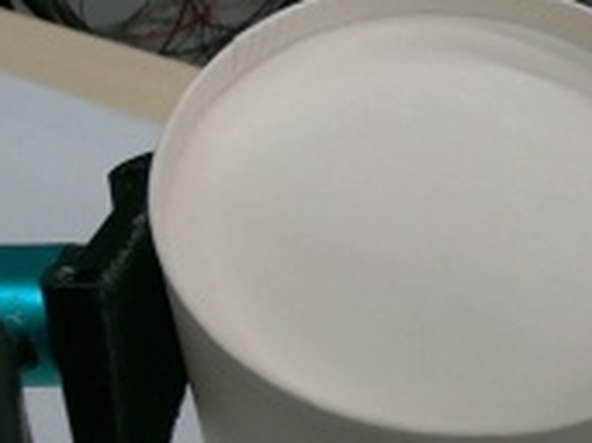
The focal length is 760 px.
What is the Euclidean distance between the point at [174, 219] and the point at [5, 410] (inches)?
1.1 in
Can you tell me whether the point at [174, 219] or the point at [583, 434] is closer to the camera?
the point at [583, 434]
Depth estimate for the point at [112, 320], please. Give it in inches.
3.2 in
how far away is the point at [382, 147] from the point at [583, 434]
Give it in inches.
1.6 in
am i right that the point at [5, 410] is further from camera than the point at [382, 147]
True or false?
false
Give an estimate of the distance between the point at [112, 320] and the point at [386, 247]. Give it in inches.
1.2 in
